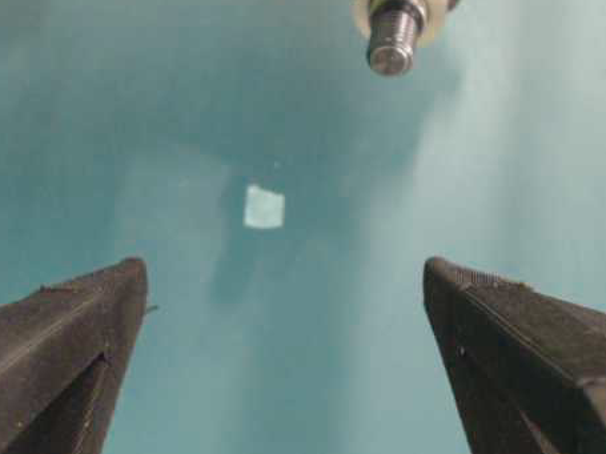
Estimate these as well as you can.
the surface at column 506, row 35 distance to camera = 29 centimetres
range to the surface at column 221, row 201 = 26 centimetres
range to the surface at column 422, row 17 = 21 centimetres
range to the surface at column 51, row 445 = 12 centimetres
the surface at column 429, row 381 camera depth = 25 centimetres
